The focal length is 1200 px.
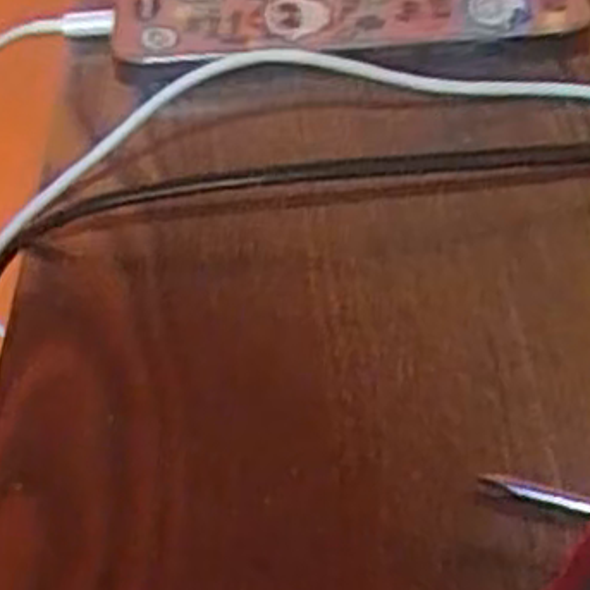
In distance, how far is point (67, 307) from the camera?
29.7 cm

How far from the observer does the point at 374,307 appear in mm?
287

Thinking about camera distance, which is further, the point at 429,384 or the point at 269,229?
the point at 269,229

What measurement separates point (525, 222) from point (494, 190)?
0.013 m

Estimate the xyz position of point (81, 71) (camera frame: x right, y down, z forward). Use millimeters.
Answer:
(-73, -76, 411)

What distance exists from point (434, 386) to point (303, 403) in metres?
0.029

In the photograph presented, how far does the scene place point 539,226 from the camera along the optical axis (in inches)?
11.90

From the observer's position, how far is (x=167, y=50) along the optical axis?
365mm

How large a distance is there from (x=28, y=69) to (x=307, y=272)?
174 millimetres

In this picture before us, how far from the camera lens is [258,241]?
1.020 ft

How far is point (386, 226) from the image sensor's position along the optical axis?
0.305 metres

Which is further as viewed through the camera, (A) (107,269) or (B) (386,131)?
(B) (386,131)

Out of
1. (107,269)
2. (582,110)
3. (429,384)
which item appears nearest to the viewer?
(429,384)

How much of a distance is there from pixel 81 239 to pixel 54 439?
0.071m

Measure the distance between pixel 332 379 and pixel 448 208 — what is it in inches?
2.31

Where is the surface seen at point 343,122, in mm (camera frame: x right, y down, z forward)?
(13, -49, 348)

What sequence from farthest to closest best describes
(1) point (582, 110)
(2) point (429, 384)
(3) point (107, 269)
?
1. (1) point (582, 110)
2. (3) point (107, 269)
3. (2) point (429, 384)

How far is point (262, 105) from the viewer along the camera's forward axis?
0.347m

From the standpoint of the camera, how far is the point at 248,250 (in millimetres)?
311

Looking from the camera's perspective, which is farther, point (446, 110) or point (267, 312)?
point (446, 110)

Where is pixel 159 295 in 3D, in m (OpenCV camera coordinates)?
(-0.035, 0.000, 0.307)

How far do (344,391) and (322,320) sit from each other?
2.4cm

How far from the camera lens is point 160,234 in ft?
1.031
